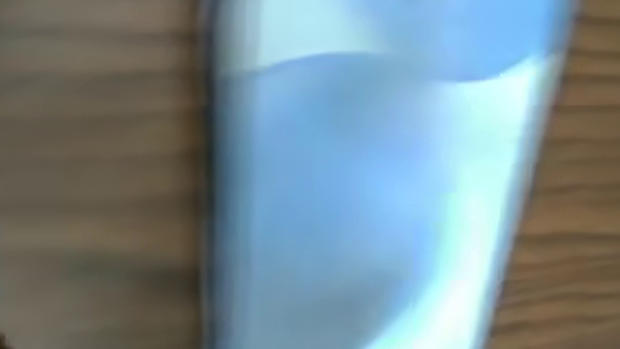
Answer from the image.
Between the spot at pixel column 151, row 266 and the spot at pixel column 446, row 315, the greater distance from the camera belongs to the spot at pixel column 446, row 315.
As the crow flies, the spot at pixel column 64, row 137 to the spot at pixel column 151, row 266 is 1 inch.
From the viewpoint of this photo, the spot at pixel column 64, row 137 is 3 inches away.
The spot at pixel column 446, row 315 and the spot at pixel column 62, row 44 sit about 4 inches from each other.
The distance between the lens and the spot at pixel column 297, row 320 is 5 inches.
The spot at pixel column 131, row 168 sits 4 inches from the camera.
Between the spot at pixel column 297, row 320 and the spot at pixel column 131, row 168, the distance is 2 inches.
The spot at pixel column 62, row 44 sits 3 inches from the camera.
